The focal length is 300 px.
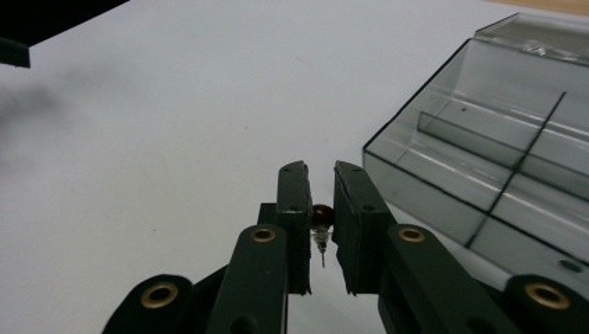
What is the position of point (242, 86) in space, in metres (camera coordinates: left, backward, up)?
(0.048, -0.283, 0.075)

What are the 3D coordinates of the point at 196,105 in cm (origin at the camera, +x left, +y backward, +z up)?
(8.9, -27.7, 5.6)

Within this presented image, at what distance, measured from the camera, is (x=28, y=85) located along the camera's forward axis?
35.9 centimetres

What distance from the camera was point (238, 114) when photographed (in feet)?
0.843

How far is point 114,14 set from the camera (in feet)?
1.534

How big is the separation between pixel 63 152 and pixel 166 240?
0.509 ft

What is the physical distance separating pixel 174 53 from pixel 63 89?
0.130 metres

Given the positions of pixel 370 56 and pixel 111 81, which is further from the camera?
pixel 111 81

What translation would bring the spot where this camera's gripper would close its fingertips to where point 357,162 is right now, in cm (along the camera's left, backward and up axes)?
(-3.4, -9.2, 1.0)

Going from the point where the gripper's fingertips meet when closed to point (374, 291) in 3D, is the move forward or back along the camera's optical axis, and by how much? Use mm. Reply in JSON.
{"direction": "back", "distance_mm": 34}

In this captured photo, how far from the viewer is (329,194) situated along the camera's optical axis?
192 millimetres

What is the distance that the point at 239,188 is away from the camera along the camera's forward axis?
0.676 ft

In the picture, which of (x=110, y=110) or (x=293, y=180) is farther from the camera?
(x=110, y=110)

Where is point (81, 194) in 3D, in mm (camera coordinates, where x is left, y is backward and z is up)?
(161, -227, -21)

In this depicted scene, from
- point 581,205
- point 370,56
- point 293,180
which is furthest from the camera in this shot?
point 370,56

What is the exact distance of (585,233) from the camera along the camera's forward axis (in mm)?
149

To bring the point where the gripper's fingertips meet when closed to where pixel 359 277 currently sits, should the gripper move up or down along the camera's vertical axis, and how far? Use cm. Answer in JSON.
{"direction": "down", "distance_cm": 2.2}

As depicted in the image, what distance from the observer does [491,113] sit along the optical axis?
209mm

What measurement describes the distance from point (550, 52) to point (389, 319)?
19.3cm

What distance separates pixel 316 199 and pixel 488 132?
0.124 meters

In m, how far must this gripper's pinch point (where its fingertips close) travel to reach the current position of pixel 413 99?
0.092

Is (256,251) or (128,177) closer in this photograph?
(256,251)

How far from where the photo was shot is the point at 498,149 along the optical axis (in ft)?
0.601

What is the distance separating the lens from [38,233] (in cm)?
20.9

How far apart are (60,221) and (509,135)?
12.29 inches

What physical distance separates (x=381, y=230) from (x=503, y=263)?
0.106 meters

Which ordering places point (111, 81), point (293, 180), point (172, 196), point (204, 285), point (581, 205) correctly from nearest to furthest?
1. point (204, 285)
2. point (293, 180)
3. point (581, 205)
4. point (172, 196)
5. point (111, 81)
